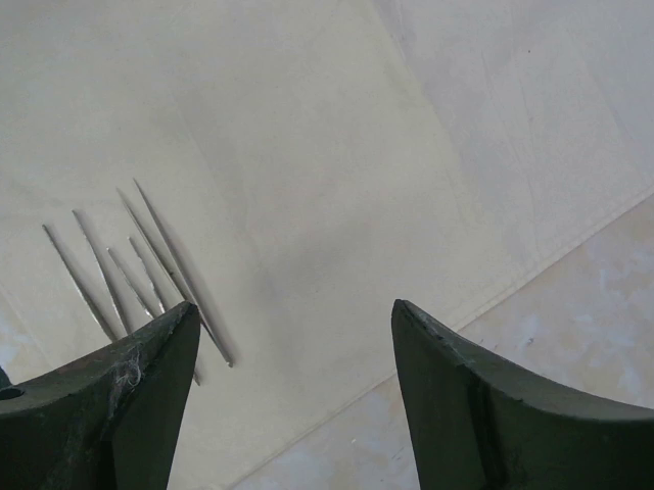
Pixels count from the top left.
Query: Along the line the hand is pointing, how far ahead of the fingertips does the cream cloth sheet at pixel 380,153 lie? A rough figure will do. Reply in plain English.
Result: It's 16 centimetres.
Query: How far to the side of the end effector does the cream cloth sheet lie? A rough figure will do. Reply in plain English.
Result: My estimate is 5 centimetres to the right.
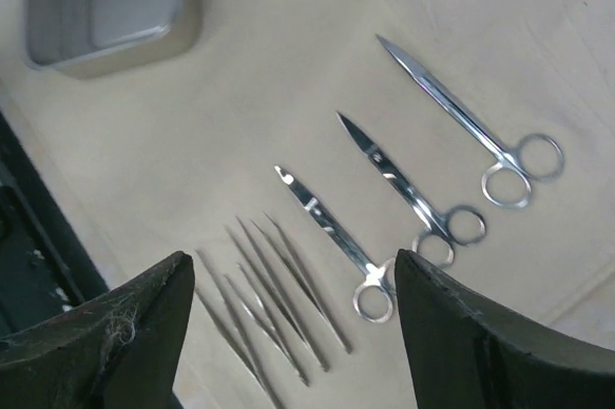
Query: Along the line the hand is pointing, how far ahead of the fingertips does the cream cloth at pixel 583,38 lie? A rough figure will do. Reply in plain English.
Result: It's 19 centimetres.
Query: How far to the side of the end effector does the cream cloth at pixel 583,38 lie? A rough figure will do. Reply in plain English.
Result: My estimate is 19 centimetres to the right.
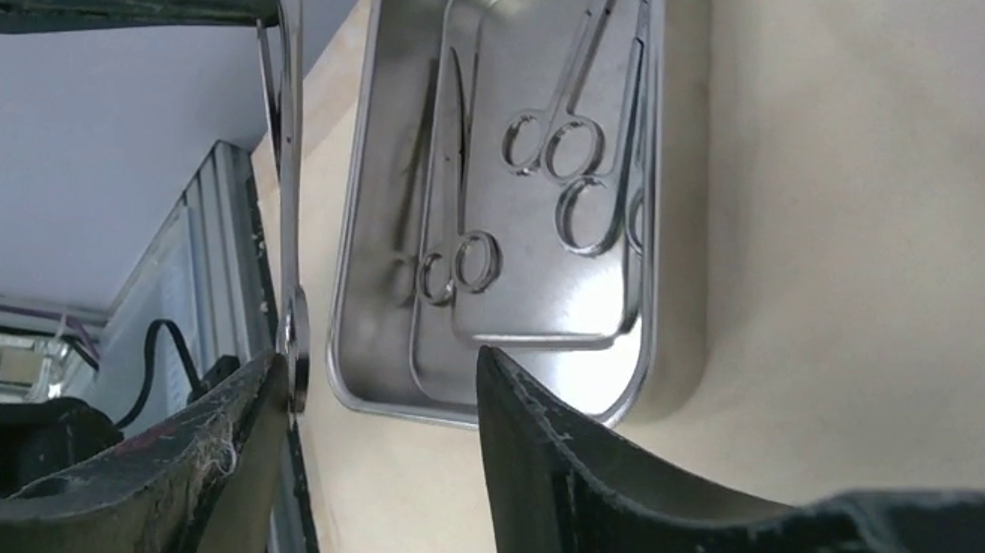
Query: Along the line the hand is pointing, how far ahead of the fingertips does the shiny steel tray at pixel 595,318 lie? A rough figure will do. Reply in plain English.
Result: It's 6 centimetres.
Query: How far to the side of the end effector does the shiny steel tray lie? A rough figure will do. Reply in plain English.
Result: My estimate is 8 centimetres to the right.
